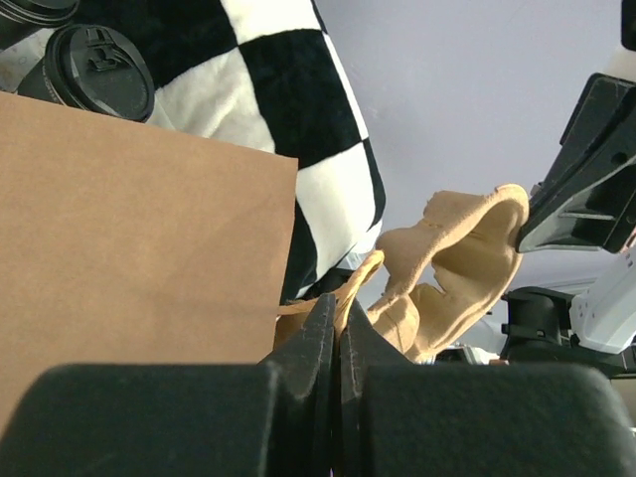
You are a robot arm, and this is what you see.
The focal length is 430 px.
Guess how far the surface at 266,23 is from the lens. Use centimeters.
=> I'd say 46.5 cm.
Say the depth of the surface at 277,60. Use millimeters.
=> I'd estimate 476 mm.
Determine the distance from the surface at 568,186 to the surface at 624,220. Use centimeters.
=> Best guess: 5.2 cm.
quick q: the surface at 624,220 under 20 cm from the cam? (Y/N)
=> N
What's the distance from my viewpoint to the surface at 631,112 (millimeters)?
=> Approximately 244 mm.
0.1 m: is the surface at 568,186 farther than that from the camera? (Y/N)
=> Y
